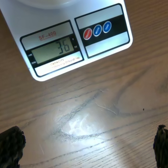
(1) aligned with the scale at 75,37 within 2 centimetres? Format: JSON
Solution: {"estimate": false}
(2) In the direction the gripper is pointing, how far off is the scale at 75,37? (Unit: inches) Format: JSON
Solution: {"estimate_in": 5.3}
